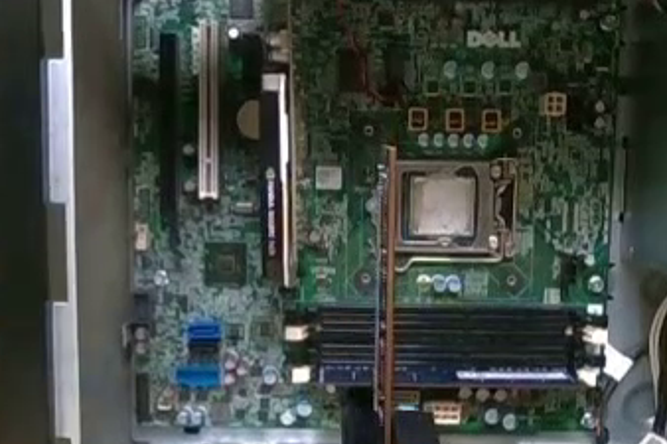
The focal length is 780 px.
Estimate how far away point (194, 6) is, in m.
0.387
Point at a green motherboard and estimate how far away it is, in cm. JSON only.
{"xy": [492, 97], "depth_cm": 39.0}
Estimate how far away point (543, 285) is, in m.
0.400
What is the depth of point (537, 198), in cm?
39.5
